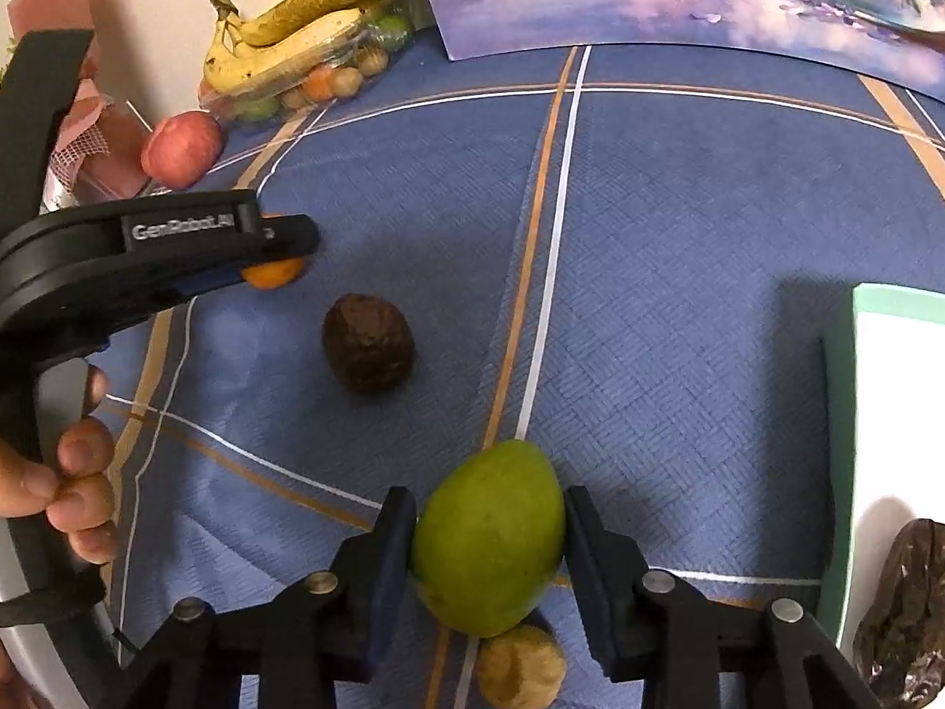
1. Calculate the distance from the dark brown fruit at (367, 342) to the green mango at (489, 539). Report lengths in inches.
I'd say 3 in.
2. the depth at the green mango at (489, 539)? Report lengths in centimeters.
Around 10 cm.
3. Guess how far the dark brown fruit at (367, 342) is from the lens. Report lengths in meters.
Depth: 0.14 m.
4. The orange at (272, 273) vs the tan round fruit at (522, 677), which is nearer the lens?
Should be the tan round fruit.
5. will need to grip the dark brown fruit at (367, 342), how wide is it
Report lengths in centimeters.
Around 3 cm across.
